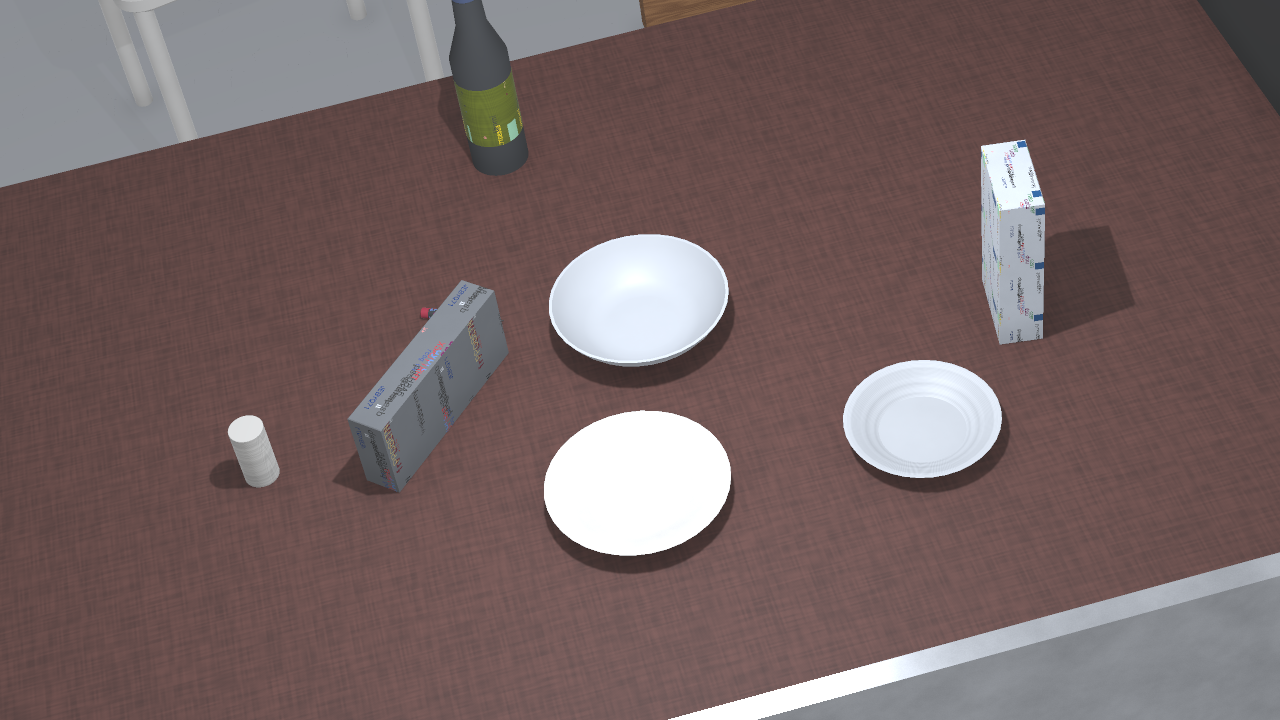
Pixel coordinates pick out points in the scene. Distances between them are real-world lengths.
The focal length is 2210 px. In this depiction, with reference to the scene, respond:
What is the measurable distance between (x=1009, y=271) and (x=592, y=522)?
43.8 centimetres

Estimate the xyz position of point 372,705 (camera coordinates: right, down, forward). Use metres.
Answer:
(-0.226, 0.292, 1.867)

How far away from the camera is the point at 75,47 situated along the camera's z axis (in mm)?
3708

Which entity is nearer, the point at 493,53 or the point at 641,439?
the point at 641,439

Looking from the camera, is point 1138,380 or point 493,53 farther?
point 493,53

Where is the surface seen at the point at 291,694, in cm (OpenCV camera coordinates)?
(-29.7, 28.5, 188.5)

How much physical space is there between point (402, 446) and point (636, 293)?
0.984 feet

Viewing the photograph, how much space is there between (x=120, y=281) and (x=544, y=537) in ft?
1.935

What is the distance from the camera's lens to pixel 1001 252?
1.977 metres

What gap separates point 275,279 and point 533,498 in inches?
16.51

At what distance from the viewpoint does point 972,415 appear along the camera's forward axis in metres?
1.998

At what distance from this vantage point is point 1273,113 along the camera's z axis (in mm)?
2237

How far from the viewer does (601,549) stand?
192.5 cm

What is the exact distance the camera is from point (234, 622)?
194.6 centimetres

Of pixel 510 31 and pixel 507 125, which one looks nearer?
pixel 507 125

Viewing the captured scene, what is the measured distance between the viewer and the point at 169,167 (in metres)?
2.386

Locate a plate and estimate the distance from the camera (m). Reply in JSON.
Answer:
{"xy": [922, 418], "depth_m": 2.008}

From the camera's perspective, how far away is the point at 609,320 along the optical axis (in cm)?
214.1
